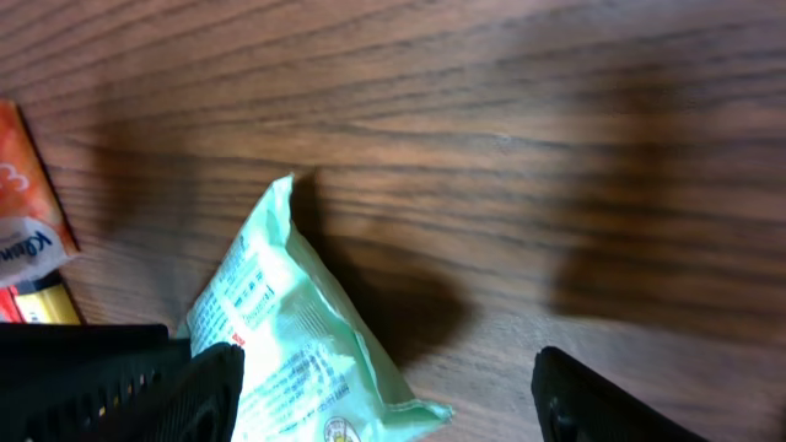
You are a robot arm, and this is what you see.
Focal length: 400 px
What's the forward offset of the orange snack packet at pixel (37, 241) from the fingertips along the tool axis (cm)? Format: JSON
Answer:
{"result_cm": 8.6}
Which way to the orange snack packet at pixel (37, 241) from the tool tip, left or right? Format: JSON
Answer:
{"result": "left"}
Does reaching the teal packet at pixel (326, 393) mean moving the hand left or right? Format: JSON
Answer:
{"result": "left"}
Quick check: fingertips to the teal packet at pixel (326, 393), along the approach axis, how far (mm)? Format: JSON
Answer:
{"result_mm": 13}
